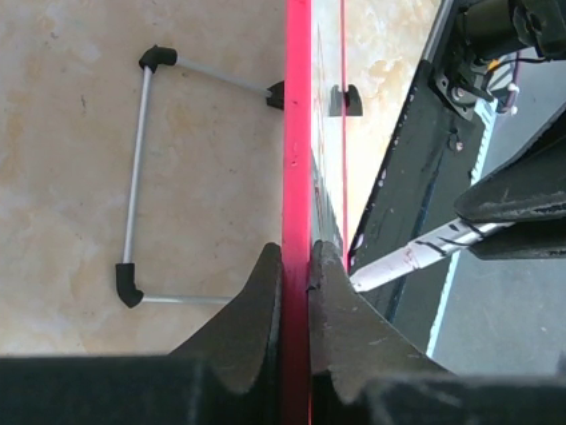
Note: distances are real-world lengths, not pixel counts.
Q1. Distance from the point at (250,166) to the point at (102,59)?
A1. 12.0 cm

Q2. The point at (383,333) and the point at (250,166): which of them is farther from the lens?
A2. The point at (250,166)

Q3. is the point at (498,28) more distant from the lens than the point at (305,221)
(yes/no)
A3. Yes

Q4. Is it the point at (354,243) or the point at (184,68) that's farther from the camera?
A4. The point at (354,243)

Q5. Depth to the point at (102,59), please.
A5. 33.4 cm

